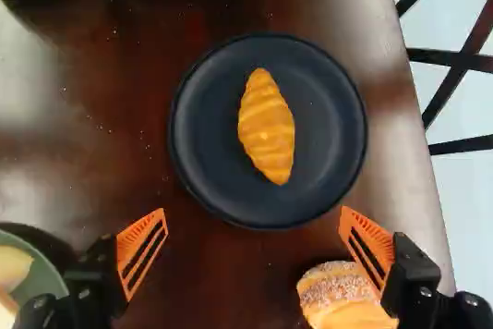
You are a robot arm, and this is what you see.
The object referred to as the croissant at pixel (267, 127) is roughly 0.132 meters long.
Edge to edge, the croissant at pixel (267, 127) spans 0.068 meters.
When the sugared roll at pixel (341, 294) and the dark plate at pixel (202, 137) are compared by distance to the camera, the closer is the sugared roll.
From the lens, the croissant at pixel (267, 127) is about 0.251 meters away.
